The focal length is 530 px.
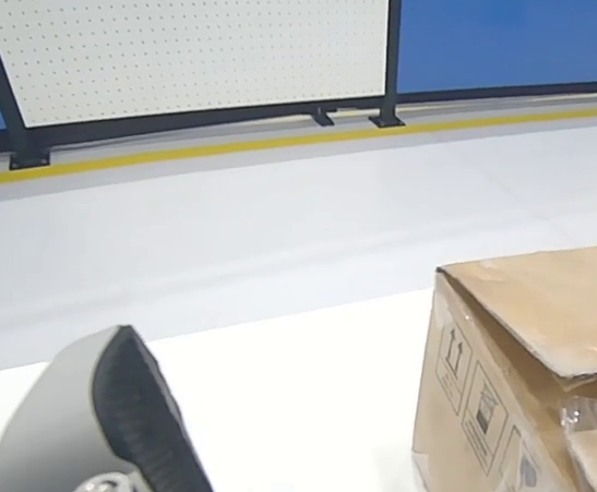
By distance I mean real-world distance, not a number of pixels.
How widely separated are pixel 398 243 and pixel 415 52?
1187 millimetres

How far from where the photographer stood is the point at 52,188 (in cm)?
206.0

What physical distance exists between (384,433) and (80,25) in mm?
2094

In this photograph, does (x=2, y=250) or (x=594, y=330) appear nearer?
(x=594, y=330)

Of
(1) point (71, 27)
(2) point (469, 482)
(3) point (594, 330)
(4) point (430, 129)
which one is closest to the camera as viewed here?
(3) point (594, 330)

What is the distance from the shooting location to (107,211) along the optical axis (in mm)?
1914

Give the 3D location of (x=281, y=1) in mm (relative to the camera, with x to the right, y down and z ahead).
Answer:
(-59, -932, 2221)

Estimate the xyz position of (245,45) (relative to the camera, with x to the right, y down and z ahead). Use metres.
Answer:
(-0.200, -0.778, 2.268)

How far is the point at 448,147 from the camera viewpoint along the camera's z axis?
2.322 metres

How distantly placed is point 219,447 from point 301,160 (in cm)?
192.1

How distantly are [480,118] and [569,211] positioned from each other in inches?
36.90

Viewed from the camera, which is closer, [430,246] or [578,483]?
[578,483]

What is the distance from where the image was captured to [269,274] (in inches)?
62.26

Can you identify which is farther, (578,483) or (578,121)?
(578,121)

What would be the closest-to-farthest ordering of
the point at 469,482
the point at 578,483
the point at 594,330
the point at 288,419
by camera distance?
the point at 578,483 → the point at 594,330 → the point at 469,482 → the point at 288,419

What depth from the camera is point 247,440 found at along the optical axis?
373 mm

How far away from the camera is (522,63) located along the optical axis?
2.640m

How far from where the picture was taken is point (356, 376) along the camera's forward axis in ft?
1.370

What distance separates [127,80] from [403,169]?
1.093m

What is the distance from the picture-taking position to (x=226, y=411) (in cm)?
39.6

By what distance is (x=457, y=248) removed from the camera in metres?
1.672

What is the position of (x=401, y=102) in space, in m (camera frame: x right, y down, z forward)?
(0.489, -0.688, 2.591)

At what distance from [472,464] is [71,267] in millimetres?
1589
